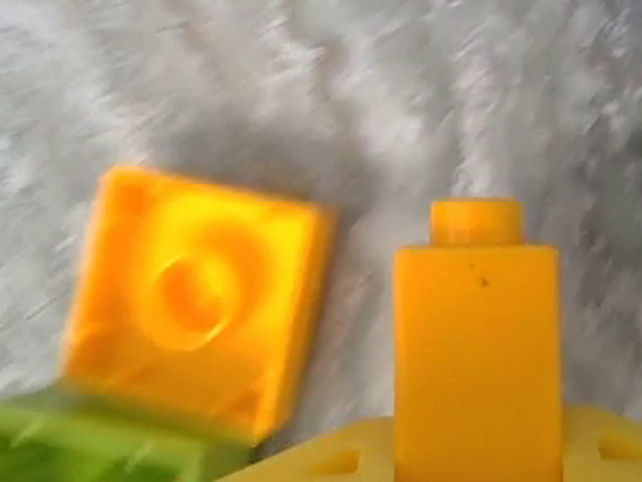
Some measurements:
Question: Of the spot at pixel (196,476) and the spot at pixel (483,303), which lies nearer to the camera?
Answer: The spot at pixel (483,303).

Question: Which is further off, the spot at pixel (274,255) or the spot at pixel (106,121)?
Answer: The spot at pixel (106,121).

